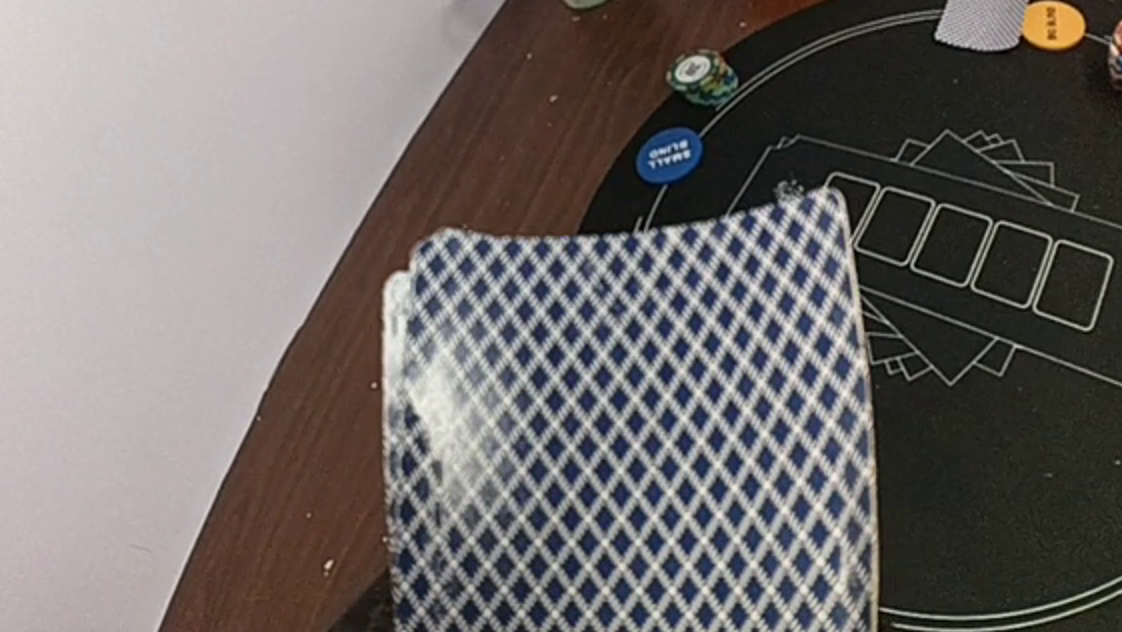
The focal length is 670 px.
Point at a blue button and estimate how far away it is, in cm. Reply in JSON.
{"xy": [671, 155], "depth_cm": 45.8}
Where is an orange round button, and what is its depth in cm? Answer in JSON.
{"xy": [1053, 21], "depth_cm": 37.0}
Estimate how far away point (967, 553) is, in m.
0.245
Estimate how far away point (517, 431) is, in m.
0.079
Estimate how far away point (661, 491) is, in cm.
7.2
